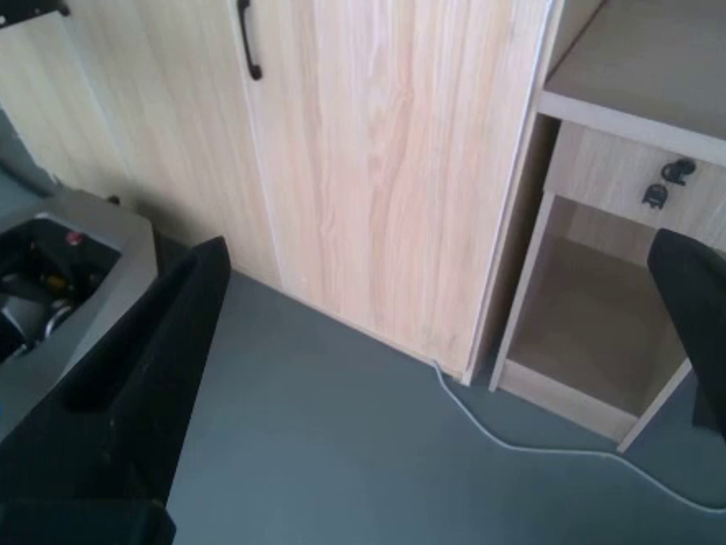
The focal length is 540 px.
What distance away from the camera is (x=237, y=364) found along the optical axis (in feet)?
3.738

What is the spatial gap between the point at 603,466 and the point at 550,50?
2.545ft

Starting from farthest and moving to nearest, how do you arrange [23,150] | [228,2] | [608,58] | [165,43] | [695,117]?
[23,150] > [165,43] > [228,2] > [608,58] > [695,117]

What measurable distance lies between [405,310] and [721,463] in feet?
2.173

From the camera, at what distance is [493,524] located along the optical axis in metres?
0.947

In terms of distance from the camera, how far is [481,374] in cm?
111.0

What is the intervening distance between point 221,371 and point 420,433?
1.382 feet

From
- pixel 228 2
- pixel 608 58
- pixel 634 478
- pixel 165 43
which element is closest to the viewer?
pixel 608 58

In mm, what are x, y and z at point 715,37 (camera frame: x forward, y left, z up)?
(693, -456, 305)

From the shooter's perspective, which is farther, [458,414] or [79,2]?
[458,414]

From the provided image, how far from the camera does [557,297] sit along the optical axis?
1.104 m

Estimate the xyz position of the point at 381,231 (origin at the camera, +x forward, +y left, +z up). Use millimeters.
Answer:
(891, -28, 67)

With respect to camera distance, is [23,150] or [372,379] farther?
[23,150]

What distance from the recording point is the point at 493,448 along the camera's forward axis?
1.030m

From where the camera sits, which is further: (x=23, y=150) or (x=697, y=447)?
(x=23, y=150)

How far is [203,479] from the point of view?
3.272 feet

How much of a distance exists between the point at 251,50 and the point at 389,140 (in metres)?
0.235

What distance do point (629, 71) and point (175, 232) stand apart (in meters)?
0.973

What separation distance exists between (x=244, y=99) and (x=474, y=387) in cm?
69.5

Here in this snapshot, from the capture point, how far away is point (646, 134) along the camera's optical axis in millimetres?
583

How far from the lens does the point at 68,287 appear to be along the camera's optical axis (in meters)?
1.055

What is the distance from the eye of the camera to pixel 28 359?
2.945 ft

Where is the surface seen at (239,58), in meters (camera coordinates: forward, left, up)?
(0.801, 0.180, 0.310)
